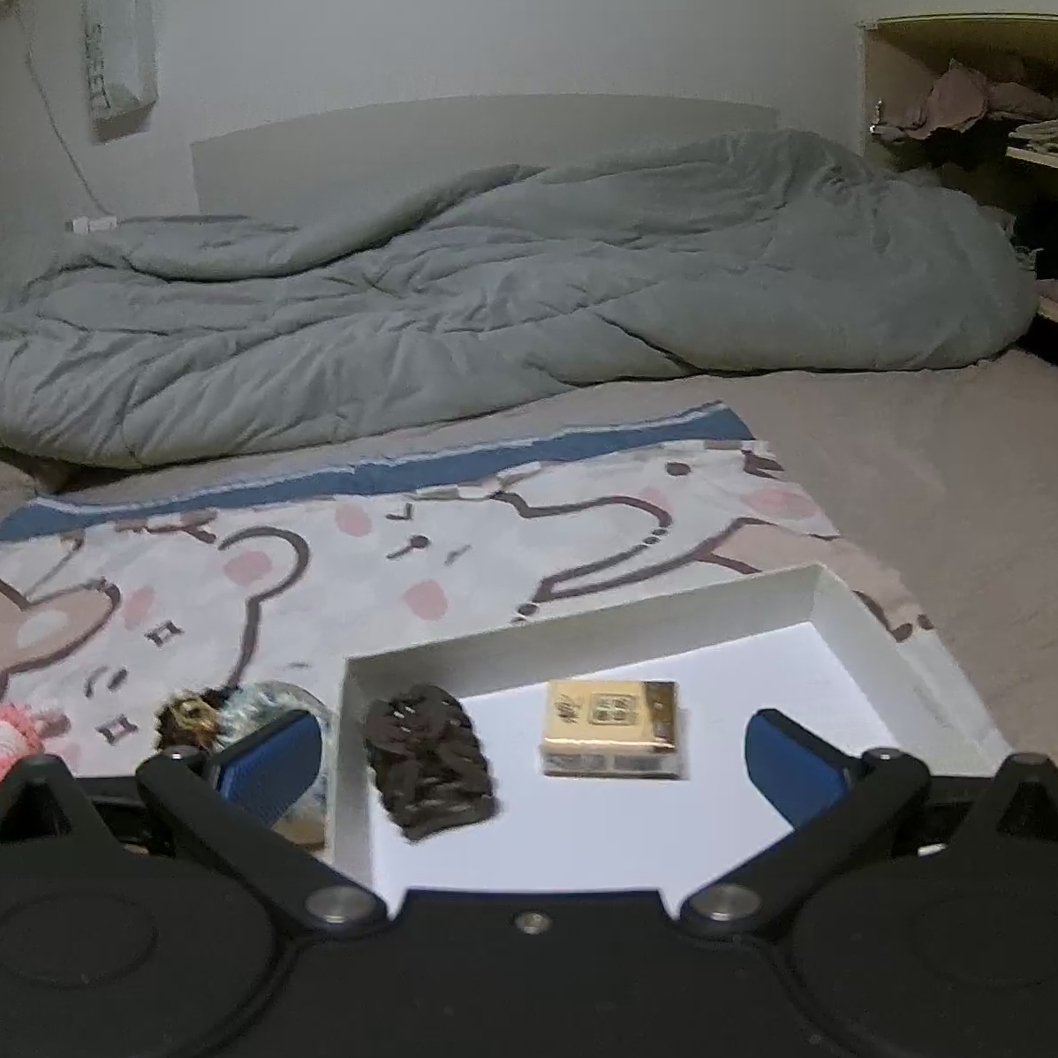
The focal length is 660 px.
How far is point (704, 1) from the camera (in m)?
0.95
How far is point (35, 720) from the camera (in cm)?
39.1
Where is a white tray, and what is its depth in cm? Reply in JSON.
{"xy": [791, 642], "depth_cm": 42.3}
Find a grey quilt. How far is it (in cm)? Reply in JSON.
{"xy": [139, 343], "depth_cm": 73.6}
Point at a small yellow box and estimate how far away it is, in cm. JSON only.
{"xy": [600, 726], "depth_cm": 34.8}
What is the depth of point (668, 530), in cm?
53.6
